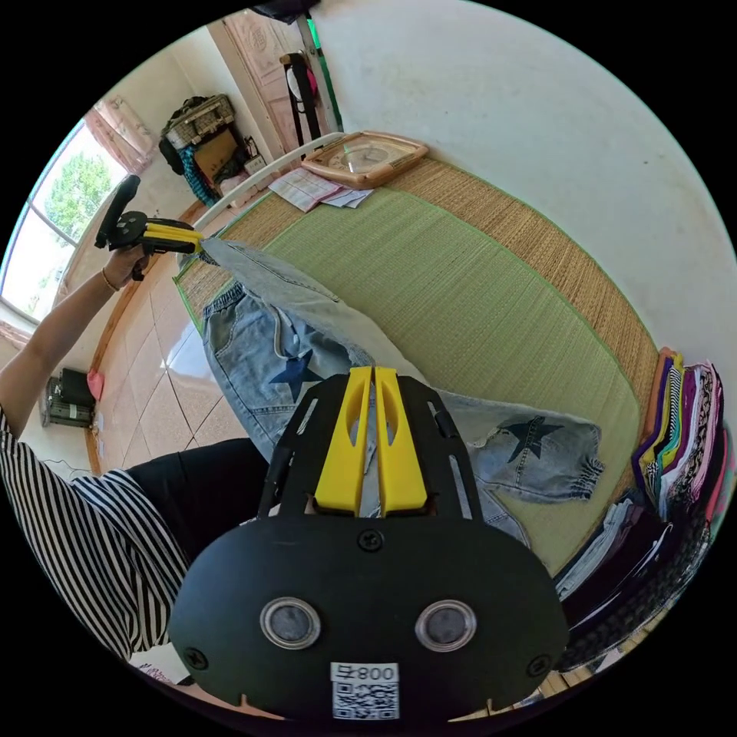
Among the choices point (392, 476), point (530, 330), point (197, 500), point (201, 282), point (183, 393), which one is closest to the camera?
point (392, 476)

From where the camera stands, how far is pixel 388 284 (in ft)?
1.245

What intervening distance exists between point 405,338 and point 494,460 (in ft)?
0.800

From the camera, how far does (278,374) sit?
1.155 ft

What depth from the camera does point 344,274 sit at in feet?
1.298

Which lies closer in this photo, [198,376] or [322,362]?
[322,362]

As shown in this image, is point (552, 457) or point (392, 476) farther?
point (552, 457)

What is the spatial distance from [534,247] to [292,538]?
61.9 centimetres

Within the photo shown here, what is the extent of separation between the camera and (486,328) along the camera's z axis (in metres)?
0.341

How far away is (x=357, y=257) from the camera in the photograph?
0.401 m

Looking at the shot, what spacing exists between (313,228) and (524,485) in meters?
0.681

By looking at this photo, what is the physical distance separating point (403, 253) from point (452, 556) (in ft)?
1.488

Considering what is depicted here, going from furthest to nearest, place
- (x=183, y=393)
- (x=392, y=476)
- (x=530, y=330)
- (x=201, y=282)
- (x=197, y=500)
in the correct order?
1. (x=183, y=393)
2. (x=201, y=282)
3. (x=530, y=330)
4. (x=197, y=500)
5. (x=392, y=476)

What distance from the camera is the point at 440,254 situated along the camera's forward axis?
382 mm

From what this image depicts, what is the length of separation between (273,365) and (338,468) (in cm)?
33.4

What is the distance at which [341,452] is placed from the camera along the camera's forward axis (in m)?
0.072

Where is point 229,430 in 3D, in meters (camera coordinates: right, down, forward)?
(-0.652, 0.262, 0.848)

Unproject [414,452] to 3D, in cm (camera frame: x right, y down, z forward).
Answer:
(1.5, 2.8, 7.3)

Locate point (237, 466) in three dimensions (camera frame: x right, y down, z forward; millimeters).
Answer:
(-242, 169, 327)

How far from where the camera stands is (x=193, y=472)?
10.87 inches

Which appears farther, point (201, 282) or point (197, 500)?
point (201, 282)

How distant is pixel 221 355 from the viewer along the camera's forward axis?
361 mm

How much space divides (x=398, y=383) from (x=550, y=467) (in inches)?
14.89
